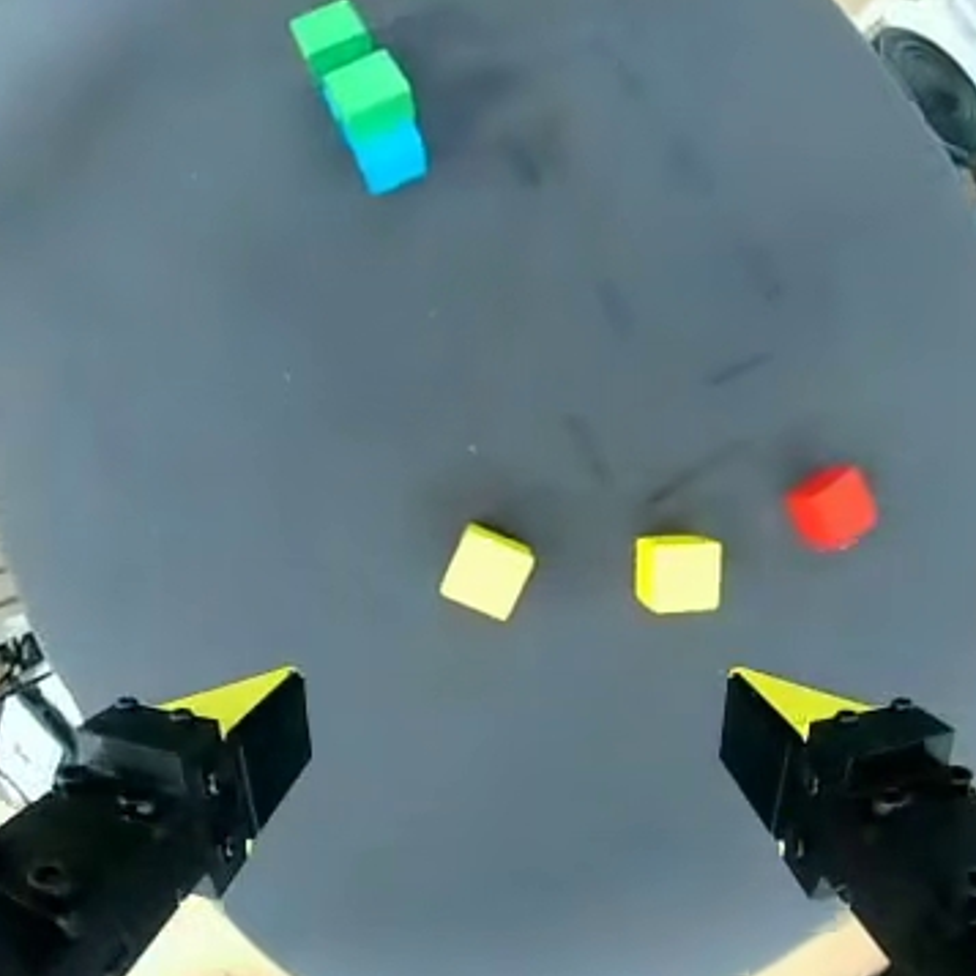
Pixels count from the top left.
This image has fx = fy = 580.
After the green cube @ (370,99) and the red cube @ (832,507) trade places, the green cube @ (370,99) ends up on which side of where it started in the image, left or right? Right.
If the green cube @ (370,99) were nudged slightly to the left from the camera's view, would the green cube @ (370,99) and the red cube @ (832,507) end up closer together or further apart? Further apart.
